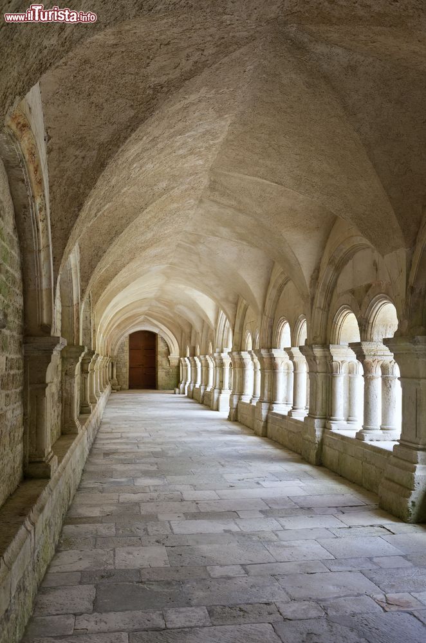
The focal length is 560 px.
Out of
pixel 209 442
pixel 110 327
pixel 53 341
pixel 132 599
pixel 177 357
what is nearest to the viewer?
pixel 132 599

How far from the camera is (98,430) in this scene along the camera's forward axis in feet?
40.4

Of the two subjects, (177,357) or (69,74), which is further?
(177,357)

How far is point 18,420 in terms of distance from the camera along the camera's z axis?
4422mm

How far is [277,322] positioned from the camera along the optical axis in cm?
1147

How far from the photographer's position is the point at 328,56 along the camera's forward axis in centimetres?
420

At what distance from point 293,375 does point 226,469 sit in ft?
9.26

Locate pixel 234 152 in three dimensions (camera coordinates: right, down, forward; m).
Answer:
(0.25, -1.93, 6.38)

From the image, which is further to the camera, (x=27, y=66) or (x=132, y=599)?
(x=132, y=599)

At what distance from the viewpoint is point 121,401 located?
71.8 ft

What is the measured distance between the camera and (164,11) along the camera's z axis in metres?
3.33

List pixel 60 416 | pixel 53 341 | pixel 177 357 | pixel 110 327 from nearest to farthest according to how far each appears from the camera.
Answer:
pixel 53 341 < pixel 60 416 < pixel 110 327 < pixel 177 357

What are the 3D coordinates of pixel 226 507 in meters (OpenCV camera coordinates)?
(0.15, 2.00, 6.00)

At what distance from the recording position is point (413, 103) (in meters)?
4.59

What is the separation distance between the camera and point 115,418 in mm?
14961

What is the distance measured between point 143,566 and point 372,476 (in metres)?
3.48

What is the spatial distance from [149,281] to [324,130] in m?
11.9

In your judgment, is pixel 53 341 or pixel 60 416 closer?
pixel 53 341

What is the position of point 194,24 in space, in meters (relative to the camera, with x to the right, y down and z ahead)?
(-0.12, -1.90, 3.56)

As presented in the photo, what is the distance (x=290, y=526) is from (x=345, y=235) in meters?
4.13

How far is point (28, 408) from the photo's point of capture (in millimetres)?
4652

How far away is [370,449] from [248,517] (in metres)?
2.07

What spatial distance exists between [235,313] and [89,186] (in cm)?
991
